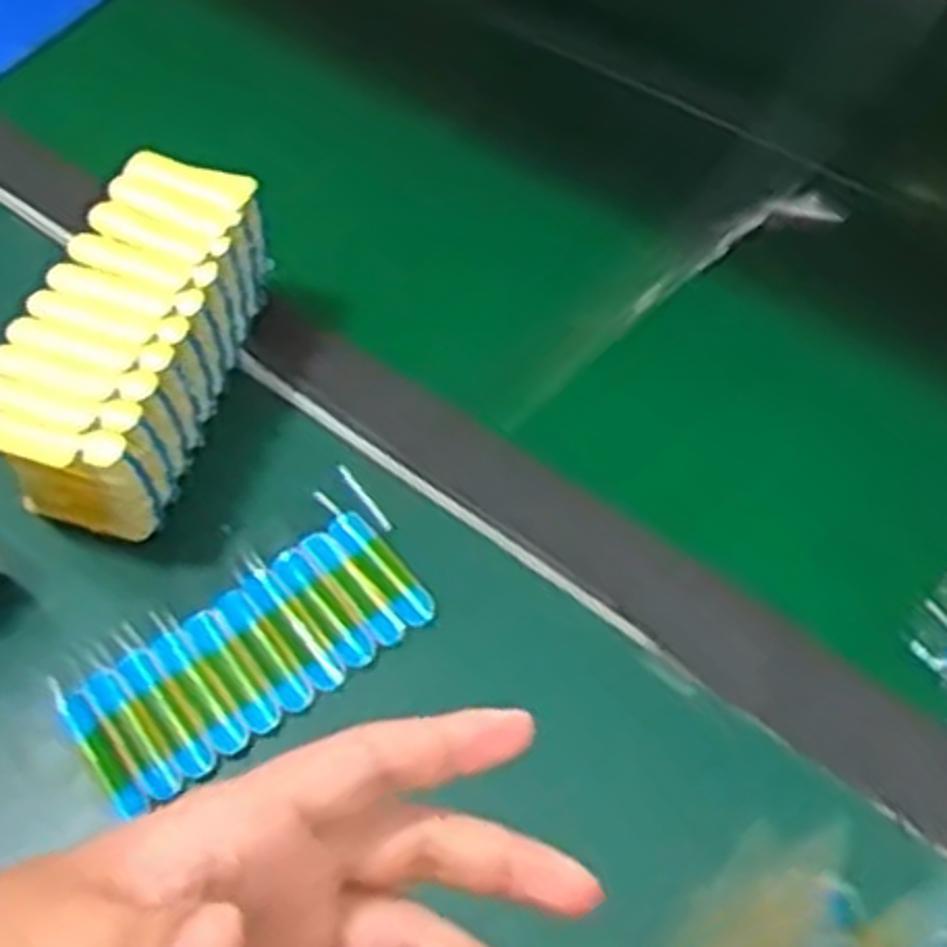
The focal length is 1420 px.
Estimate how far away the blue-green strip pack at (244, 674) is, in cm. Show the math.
Endpoints: (87, 766), (397, 550)
Physical size ≈ 15.8 cm
Apparent size = √((397 − 87)² + (766 − 550)²) = 378 px
Distance from the camera = focal length × physical size / apparent size = 1420 × 15.8 / 378 = 59.4 cm
